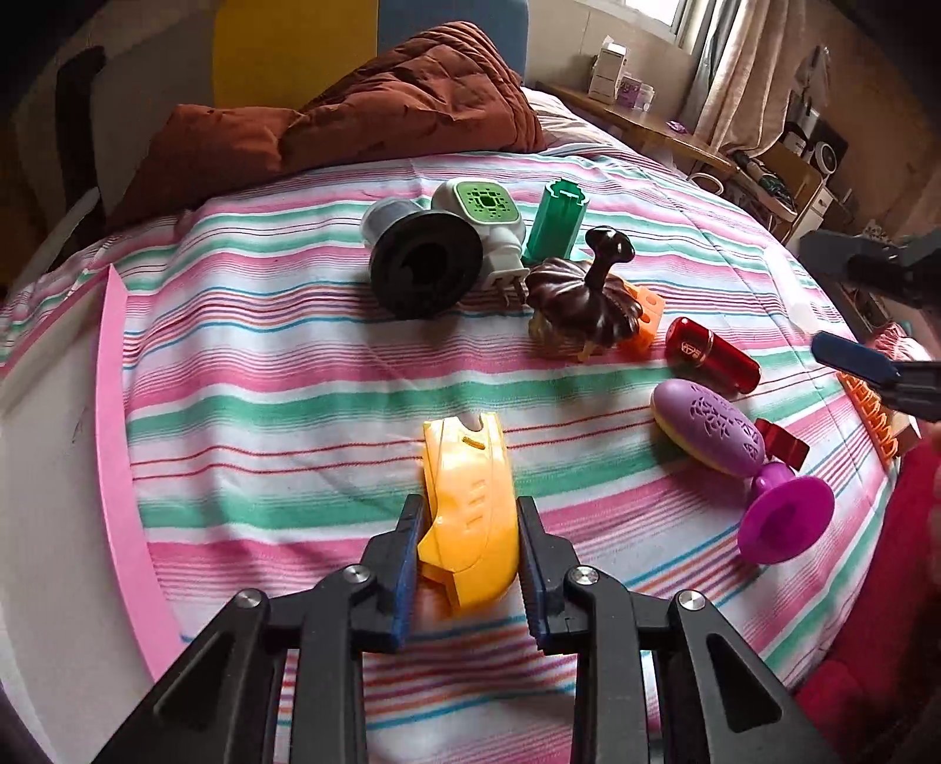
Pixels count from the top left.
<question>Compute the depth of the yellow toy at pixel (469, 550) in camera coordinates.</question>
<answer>3.8 in</answer>
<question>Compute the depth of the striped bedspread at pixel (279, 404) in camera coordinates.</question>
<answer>5.7 in</answer>
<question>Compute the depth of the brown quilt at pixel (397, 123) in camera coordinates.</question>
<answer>10.3 in</answer>
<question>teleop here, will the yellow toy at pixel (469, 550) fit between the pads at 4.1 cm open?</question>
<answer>Yes</answer>
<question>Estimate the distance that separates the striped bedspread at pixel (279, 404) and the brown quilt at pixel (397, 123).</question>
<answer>11.8 in</answer>
